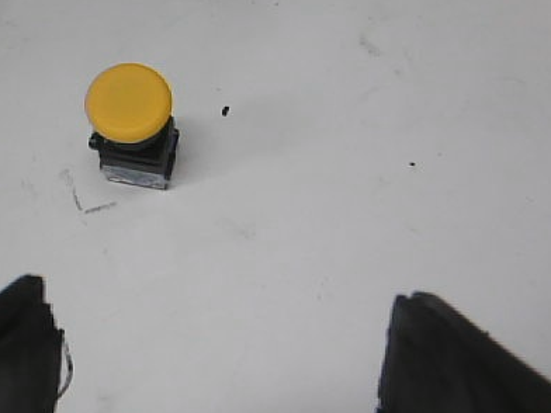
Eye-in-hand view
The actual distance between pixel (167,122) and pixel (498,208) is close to 18 cm.
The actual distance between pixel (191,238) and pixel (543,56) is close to 23 cm.
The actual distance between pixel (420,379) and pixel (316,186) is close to 27 cm.
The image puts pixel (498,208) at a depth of 37 cm.
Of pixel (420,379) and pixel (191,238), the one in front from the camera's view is pixel (420,379).
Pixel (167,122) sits 33 cm from the camera.
